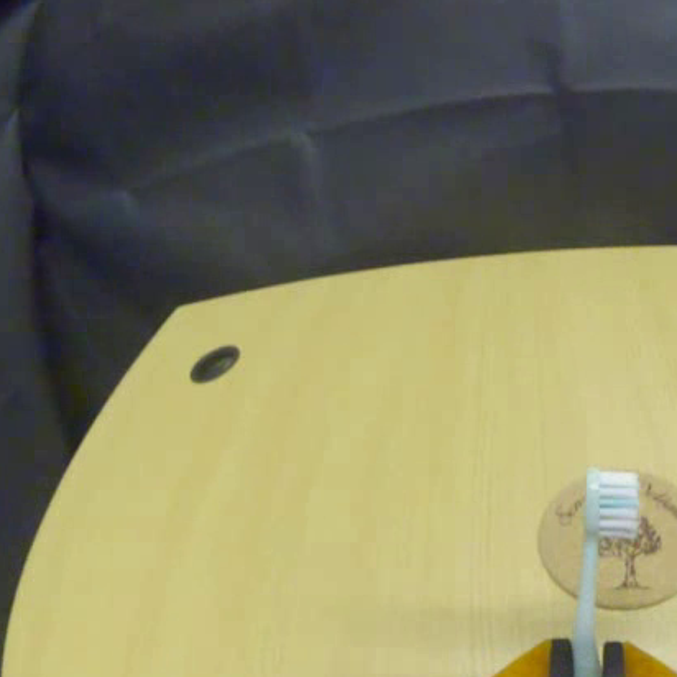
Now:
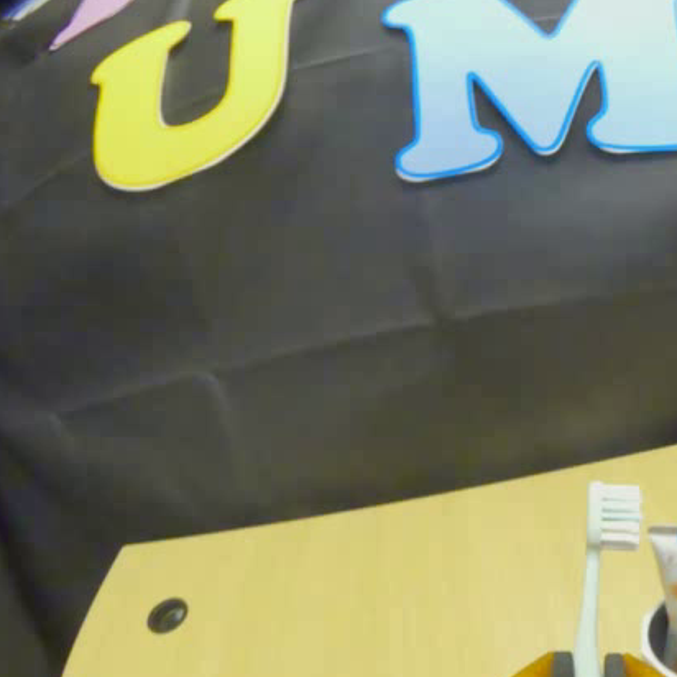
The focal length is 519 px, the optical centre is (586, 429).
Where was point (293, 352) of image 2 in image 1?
[398, 115]
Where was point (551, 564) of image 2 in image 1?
[645, 337]
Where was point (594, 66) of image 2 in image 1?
out of view
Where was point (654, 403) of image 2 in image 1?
out of view
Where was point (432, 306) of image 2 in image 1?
[554, 83]
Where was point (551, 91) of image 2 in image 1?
out of view
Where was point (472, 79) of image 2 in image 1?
out of view
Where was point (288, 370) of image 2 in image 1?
[390, 132]
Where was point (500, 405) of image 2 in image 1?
[604, 188]
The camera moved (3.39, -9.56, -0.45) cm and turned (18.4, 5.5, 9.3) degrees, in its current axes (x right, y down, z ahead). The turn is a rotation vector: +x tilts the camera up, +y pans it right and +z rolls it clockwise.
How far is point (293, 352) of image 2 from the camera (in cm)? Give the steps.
Same point in image 1: (398, 115)
Lens distortion: too large to triangulate
Depth ≈ 52.6 cm
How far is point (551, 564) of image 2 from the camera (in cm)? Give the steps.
Same point in image 1: (645, 337)
Lens distortion: too large to triangulate
Depth ≈ 47.2 cm
